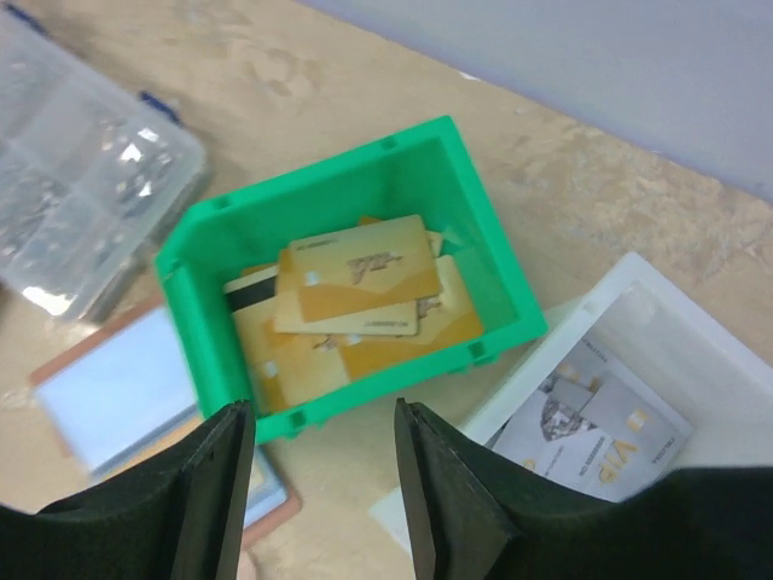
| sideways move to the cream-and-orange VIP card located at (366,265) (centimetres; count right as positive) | +2.4 |
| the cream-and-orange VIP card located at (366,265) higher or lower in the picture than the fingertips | higher |
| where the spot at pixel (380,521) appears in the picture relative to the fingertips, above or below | below |
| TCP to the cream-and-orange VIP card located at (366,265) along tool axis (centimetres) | 15.6 |
